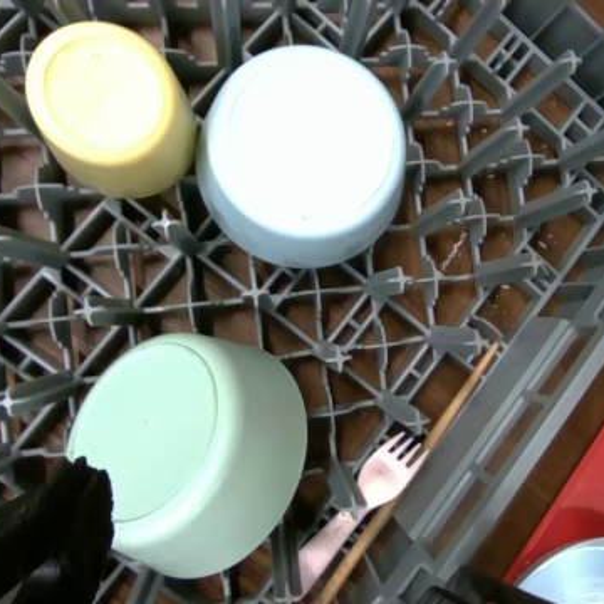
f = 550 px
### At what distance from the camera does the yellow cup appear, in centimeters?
22.0

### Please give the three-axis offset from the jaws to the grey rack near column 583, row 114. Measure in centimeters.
right by 14.6 / up by 2.2 / forward by 33.8

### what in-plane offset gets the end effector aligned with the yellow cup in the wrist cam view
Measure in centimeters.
left by 11.0 / up by 4.8

